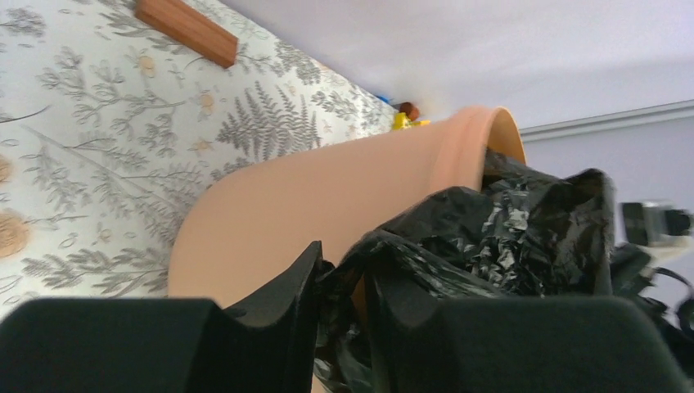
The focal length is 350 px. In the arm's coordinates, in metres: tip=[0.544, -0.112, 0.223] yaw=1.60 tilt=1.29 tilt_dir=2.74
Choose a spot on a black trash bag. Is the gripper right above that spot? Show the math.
Black trash bag: at (514, 239)
Spot straight below the gripper: (343, 244)
Error right in the picture ≈ 0.026 m
Error up in the picture ≈ 0.001 m
Picture right, in the arm's axes = (cos(yaw), sin(yaw)) = (cos(1.60), sin(1.60)) = (-0.029, 1.000)
Picture up, in the arm's axes = (-sin(yaw), cos(yaw)) = (-1.000, -0.029)
Move = error right × picture right + error up × picture up = 0.026 × (-0.029, 1.000) + 0.001 × (-1.000, -0.029) = (-0.002, 0.026) m
New position = tip + move = (0.544, -0.112) + (-0.002, 0.026) = (0.542, -0.086) m
Distance to move = √((-0.002)² + 0.026²) = 0.026 m
Lined up (within 0.02 m)? 0.026 ≥ 0.02, so no
